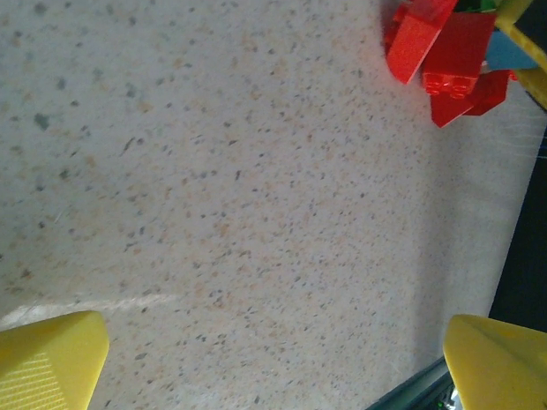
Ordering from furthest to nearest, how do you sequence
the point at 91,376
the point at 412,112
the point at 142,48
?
the point at 412,112
the point at 142,48
the point at 91,376

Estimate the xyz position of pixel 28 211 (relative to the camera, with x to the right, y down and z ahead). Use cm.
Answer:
(-7.0, 0.2, 9.7)

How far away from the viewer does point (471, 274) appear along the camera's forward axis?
1.543ft

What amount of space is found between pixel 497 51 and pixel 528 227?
535mm

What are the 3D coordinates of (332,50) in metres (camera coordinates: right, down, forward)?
(0.029, -0.077, 0.170)

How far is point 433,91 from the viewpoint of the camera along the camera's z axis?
0.232 m

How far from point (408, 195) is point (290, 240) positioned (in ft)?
0.439

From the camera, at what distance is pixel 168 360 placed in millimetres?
144

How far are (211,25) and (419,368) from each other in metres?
0.425

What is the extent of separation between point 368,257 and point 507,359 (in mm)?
178

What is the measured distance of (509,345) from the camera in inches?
2.82

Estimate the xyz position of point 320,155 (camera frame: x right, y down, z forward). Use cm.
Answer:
(2.5, -2.6, 18.2)

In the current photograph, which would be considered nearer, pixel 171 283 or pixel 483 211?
pixel 171 283

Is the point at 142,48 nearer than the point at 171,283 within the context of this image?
Yes

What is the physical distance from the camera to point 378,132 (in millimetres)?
217

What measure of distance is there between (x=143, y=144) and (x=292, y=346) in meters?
0.150

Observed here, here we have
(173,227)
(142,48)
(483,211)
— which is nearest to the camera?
(142,48)

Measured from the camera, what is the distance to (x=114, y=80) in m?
0.105

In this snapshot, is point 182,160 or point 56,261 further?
point 182,160

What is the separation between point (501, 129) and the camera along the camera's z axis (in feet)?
1.338

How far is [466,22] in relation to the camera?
20.2cm

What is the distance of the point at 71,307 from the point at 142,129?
0.063 metres

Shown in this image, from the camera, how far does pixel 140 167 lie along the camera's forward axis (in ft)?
0.382
